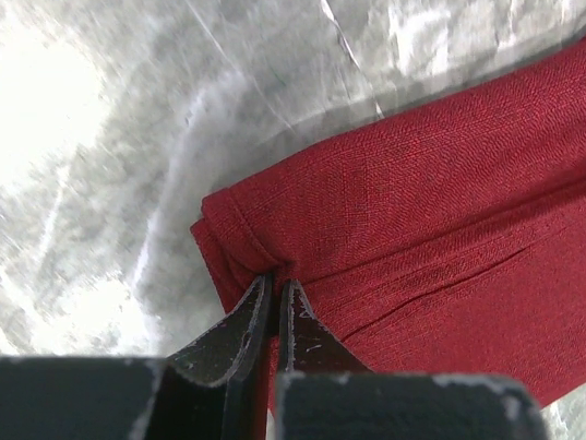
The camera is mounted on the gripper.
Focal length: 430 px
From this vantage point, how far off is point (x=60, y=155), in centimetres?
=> 12.6 centimetres
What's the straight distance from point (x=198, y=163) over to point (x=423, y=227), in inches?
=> 3.4 inches
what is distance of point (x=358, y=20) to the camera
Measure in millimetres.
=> 140 millimetres
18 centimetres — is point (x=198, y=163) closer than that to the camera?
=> Yes
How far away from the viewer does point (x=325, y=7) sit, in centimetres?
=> 13.6 centimetres
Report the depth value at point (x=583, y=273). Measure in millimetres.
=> 199 millimetres
